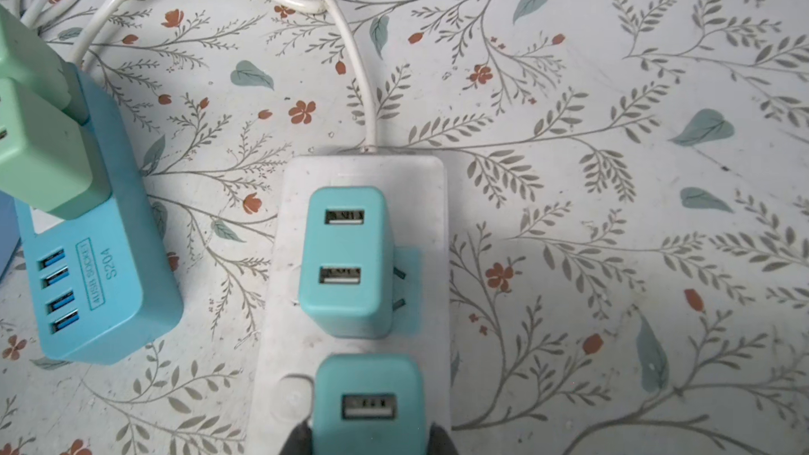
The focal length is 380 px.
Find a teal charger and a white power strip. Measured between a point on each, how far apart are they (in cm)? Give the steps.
Teal charger: at (343, 297), depth ≈ 11.2 cm
White power strip: at (411, 177), depth ≈ 17.3 cm
Offset across the image ≈ 4.9 cm
Depth offset = 17.3 − 11.2 = 6.1 cm
Total distance = √(offset across the image² + depth offset²) = √(4.9² + 6.1²) = 7.8 cm
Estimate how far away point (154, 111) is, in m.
0.241
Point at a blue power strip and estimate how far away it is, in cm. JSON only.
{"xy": [103, 285], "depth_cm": 17.2}
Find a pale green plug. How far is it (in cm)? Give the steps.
Position in the image: (32, 154)
Edge pixels: (10, 195), (56, 108)
Apparent size = √((56 − 10)² + (195 − 108)²) = 98 px
Physical size ≈ 4.1 cm
Distance from the camera = focal length × physical size ÷ apparent size = 380 × 4.1 ÷ 98 = 15.9 cm
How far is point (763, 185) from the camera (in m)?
0.184
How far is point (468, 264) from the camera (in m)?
0.188
